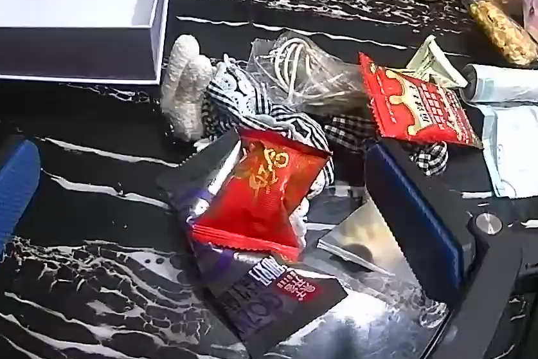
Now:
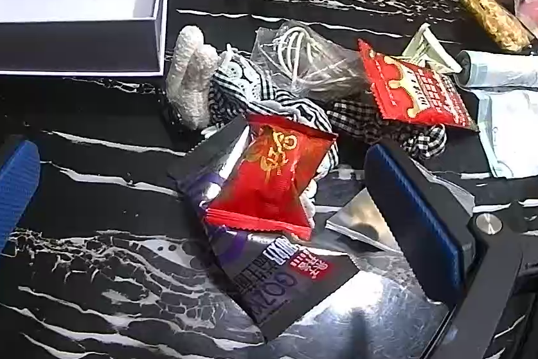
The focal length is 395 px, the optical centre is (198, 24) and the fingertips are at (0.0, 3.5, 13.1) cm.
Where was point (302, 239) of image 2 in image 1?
[290, 260]
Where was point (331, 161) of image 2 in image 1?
[327, 178]
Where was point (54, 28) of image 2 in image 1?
[51, 34]
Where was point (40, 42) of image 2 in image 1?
[36, 47]
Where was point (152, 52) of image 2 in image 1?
[149, 60]
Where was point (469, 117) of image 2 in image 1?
[473, 134]
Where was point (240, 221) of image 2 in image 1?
[227, 239]
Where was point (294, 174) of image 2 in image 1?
[284, 194]
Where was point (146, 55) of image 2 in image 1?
[143, 63]
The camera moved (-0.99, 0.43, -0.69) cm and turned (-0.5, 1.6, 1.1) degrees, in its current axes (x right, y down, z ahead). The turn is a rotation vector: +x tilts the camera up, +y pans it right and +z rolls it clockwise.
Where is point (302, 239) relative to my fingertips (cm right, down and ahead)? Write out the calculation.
In image 1: (290, 260)
Lens distortion: large, but it mostly cancels out here
With the camera's turn undone = (290, 260) rotated by (0.5, -1.6, -1.1) degrees = (282, 252)
Parallax in x = 282 - 302 = -20 px
Pixels from centre = 282 - 198 = 84 px
Depth = (focal length * move right - pixels from centre * move ahead) / parallax = (395 * (-0.99) - 84 * (-0.69)) / (-20) = (-391.05 - (-57.96)) / (-20) = -333.09 / (-20) = 16.7 cm
Right of the camera: about 5.0 cm
Down from the camera: about 10.5 cm
From the fingertips = (right, down, depth) - fingertips = (5.0, 10.5, 16.7) - (0.0, 3.5, 13.1) = (5.0, 7.0, 3.6) cm
If I closed now, would that point be between the fingertips? no
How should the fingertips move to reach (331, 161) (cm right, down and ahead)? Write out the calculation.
In image 1: (327, 178)
Lens distortion: large, but it mostly cancels out here
With the camera's turn undone = (327, 178) rotated by (0.5, -1.6, -1.1) degrees = (317, 170)
Parallax in x = 317 - 331 = -14 px
Pixels from centre = 317 - 198 = 119 px
Depth = (focal length * move right - pixels from centre * move ahead) / parallax = (395 * (-0.99) - 119 * (-0.69)) / (-14) = (-391.05 - (-82.11)) / (-14) = -308.94 / (-14) = 22.1 cm
Right of the camera: about 8.2 cm
Down from the camera: about 8.3 cm
From the fingertips = (right, down, depth) - fingertips = (8.2, 8.3, 22.1) - (0.0, 3.5, 13.1) = (8.2, 4.8, 9.0) cm
If I closed now, would that point be between the fingertips? no
